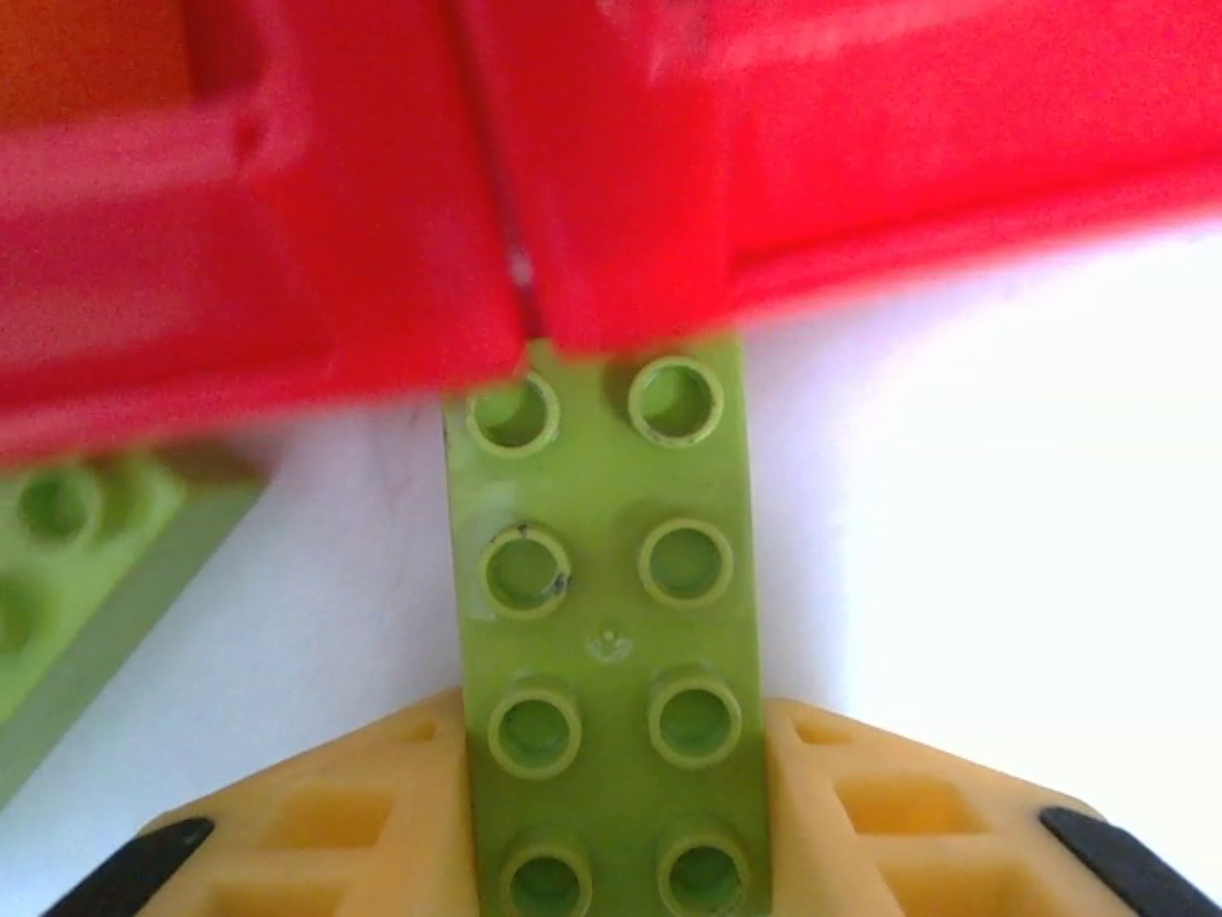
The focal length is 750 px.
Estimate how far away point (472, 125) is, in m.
0.047
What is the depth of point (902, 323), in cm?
9.6
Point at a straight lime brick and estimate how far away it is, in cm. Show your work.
Pixel: (600, 488)
Opposite edges: (462, 640), (755, 623)
Size in the image = √((755 − 462)² + (640 − 623)²) = 293 px
Actual size ≈ 3.1 cm
Depth = focal length × actual size / size in the image = 750 × 3.1 / 293 = 7.9 cm
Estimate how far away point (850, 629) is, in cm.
9.8
